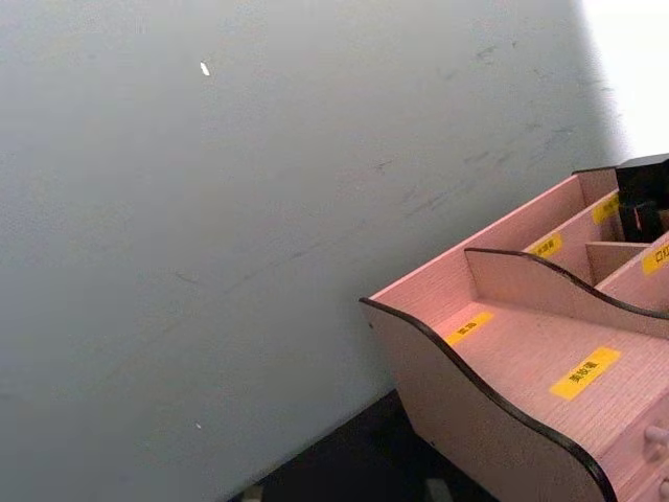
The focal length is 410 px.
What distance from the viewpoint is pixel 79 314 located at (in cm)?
33.4

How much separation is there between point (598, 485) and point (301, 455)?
0.978ft

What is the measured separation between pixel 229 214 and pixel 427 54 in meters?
0.243

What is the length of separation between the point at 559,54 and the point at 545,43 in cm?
2.4

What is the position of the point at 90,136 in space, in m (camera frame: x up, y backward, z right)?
(0.084, -0.315, -0.190)

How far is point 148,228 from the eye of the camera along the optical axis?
34.0cm

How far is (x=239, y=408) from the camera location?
395 millimetres

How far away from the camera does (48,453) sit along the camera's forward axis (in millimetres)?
344

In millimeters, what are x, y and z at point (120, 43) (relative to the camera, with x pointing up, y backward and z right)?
(154, -311, -164)

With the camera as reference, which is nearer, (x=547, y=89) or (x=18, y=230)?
(x=18, y=230)

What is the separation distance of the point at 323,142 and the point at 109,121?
0.175 m

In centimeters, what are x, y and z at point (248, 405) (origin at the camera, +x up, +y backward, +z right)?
(-15.6, -39.8, -8.5)

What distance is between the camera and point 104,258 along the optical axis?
1.091ft

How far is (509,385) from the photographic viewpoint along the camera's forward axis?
29.7cm

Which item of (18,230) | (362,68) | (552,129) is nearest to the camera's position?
(18,230)

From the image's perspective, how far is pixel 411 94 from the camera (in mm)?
399

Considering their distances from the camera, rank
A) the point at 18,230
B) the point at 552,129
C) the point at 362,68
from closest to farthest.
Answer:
the point at 18,230, the point at 362,68, the point at 552,129

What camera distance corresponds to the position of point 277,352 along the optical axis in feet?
1.308

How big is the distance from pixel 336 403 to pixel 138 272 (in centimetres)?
24.0

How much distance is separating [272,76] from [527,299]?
0.289 metres

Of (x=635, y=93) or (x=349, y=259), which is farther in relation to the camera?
(x=635, y=93)

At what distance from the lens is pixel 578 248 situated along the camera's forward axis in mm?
378
